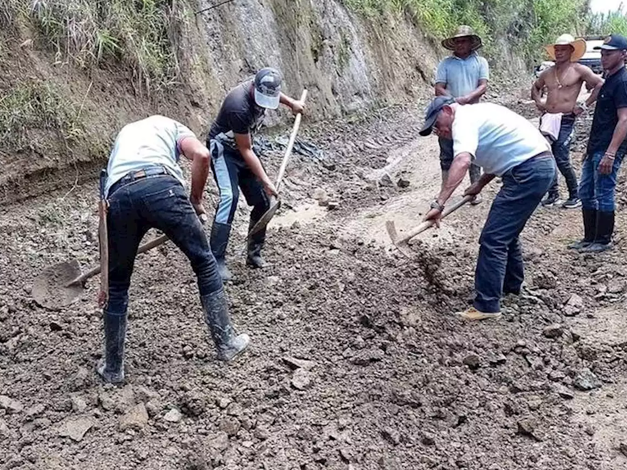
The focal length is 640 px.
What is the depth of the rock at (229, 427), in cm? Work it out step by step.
Edge pixels: (218, 426), (240, 426)
Real size ≈ 10.5 cm
Size in pixels = 240 - 218 = 22 px
Depth = focal length · real size / size in pixels = 640 · 10.5 / 22 = 305.5 cm
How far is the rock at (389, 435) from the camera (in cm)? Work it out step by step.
Edge pixels: (381, 431), (400, 440)
Real size ≈ 10.3 cm
Size in pixels = √((400 - 381)² + (440 - 431)²) = 21 px
Depth = focal length · real size / size in pixels = 640 · 10.3 / 21 = 313.9 cm
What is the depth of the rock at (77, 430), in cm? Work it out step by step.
Edge pixels: (57, 434), (93, 422)
Real size ≈ 18.5 cm
Size in pixels = √((93 - 57)² + (434 - 422)²) = 38 px
Depth = focal length · real size / size in pixels = 640 · 18.5 / 38 = 311.6 cm
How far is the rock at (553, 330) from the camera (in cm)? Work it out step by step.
Edge pixels: (542, 331), (563, 331)
Real size ≈ 12.7 cm
Size in pixels = 563 - 542 = 21 px
Depth = focal length · real size / size in pixels = 640 · 12.7 / 21 = 387.0 cm
